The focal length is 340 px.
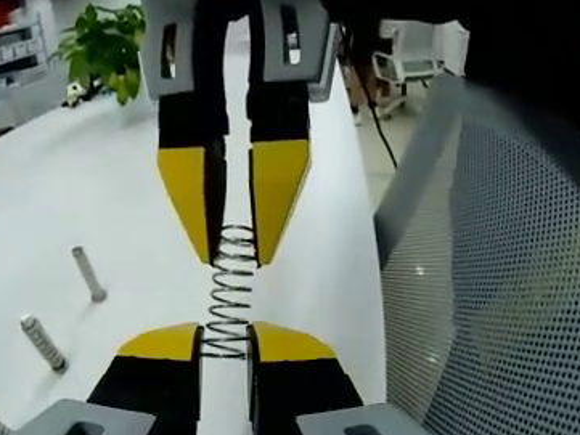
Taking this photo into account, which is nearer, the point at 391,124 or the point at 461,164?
the point at 461,164

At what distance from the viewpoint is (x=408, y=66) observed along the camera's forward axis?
266.4cm

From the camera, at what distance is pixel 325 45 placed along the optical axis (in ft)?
0.381

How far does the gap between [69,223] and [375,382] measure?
40.7 centimetres

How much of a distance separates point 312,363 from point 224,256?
61 mm

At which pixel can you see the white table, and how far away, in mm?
(45, 195), 466 mm

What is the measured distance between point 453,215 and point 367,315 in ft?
0.340

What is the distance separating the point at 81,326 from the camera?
0.248m

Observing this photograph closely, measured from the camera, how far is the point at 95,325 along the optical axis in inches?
9.91

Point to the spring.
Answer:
(230,288)

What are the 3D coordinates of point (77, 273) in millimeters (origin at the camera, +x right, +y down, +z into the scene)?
(-219, 67, 306)

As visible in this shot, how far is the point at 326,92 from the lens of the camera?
0.121m

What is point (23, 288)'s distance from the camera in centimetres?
27.9

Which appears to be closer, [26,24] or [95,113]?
[95,113]

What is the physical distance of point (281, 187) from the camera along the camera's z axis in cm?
11.9

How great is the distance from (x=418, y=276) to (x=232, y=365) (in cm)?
16.4

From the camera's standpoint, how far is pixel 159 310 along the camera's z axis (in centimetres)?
27.0

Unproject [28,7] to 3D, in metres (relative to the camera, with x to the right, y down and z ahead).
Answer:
(-4.773, -3.822, 3.986)

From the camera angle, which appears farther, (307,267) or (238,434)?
(307,267)
